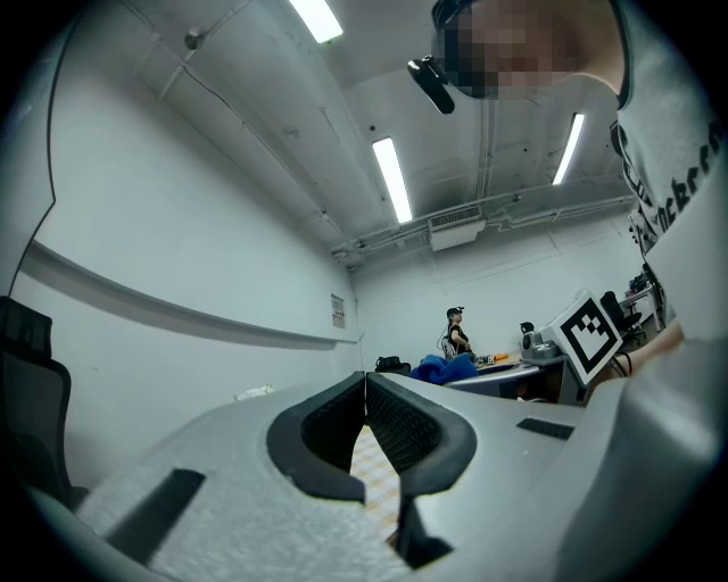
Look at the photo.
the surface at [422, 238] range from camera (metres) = 3.230
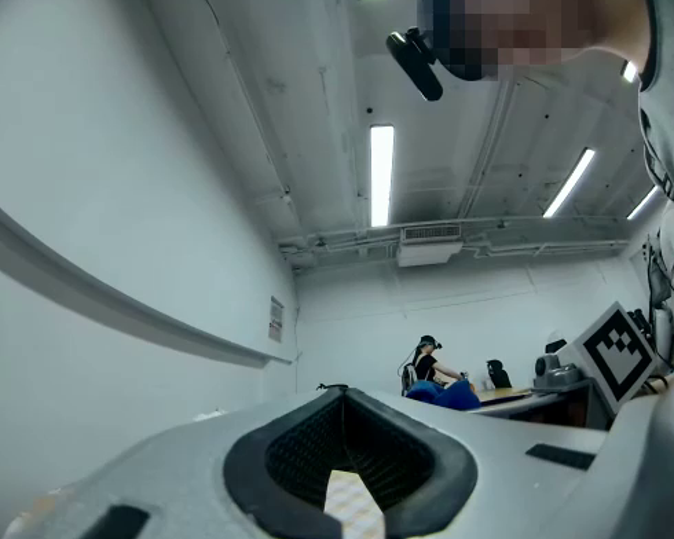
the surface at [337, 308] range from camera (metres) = 3.285
